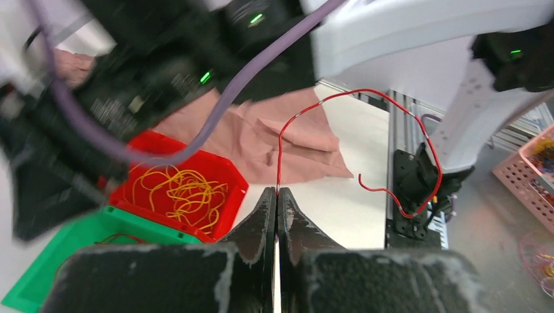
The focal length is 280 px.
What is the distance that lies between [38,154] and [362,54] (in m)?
0.24

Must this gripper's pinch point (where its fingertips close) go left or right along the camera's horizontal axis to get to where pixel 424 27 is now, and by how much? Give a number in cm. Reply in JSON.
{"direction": "right", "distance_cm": 10.8}

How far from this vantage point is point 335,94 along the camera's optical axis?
674 mm

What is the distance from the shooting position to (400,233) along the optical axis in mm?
515

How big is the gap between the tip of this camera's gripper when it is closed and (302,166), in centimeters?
36.2

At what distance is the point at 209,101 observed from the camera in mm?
534

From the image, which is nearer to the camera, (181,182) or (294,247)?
(294,247)

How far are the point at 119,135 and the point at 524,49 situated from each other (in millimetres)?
351

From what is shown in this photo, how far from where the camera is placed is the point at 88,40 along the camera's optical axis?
56.1cm

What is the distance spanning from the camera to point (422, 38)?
0.21 m

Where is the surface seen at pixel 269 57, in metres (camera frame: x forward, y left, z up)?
(0.185, 0.008, 0.066)

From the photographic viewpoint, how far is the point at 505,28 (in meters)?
0.23

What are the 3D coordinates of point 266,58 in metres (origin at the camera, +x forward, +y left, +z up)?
(0.184, 0.009, 0.065)

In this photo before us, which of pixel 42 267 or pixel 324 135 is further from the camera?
pixel 324 135

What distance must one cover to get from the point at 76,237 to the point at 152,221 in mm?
85

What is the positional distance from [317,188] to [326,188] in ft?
0.06

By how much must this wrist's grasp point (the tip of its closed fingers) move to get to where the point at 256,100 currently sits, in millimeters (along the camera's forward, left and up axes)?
(66, 17, 62)

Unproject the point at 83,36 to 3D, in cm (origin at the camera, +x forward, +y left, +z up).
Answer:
(56.3, 40.0, 24.4)

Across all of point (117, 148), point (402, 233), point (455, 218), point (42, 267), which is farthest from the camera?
point (455, 218)

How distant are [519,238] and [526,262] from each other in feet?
0.17

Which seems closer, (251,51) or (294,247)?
(294,247)

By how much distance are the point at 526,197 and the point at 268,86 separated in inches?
28.71

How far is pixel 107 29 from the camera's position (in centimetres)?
16.8

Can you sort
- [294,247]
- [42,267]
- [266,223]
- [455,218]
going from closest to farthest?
[294,247]
[266,223]
[42,267]
[455,218]

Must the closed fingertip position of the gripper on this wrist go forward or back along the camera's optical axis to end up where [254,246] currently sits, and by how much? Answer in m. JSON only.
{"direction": "back", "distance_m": 0.074}

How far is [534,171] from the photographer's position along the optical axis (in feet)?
1.98

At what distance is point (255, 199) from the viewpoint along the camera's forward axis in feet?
1.57
